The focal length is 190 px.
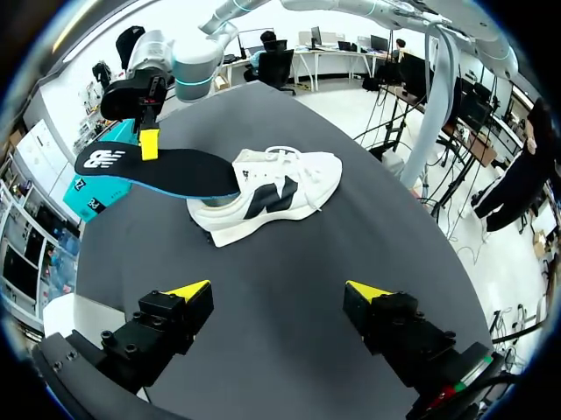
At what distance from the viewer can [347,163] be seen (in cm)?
40.0

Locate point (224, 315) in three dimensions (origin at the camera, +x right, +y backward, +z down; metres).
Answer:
(-0.084, -0.248, 0.156)

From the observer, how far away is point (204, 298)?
90 millimetres

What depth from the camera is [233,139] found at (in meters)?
0.51

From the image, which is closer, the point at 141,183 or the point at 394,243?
the point at 141,183

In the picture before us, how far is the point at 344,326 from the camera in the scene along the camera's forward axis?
219 mm

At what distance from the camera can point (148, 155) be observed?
0.601ft

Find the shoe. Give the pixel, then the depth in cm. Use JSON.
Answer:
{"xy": [272, 189], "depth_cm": 28.1}

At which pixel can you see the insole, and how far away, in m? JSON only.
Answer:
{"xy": [162, 171], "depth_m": 0.191}

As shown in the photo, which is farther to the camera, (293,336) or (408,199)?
(408,199)

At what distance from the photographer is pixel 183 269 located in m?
0.30

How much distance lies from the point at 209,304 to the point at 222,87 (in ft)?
8.93

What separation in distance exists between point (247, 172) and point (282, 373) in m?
0.30

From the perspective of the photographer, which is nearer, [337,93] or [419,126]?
[419,126]

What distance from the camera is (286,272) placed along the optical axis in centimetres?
27.9

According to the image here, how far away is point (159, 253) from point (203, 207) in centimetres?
17.6

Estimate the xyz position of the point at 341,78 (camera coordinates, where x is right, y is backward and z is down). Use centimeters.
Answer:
(136.6, -307.6, -299.2)

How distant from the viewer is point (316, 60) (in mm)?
2202

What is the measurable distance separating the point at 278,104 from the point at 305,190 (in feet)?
1.68
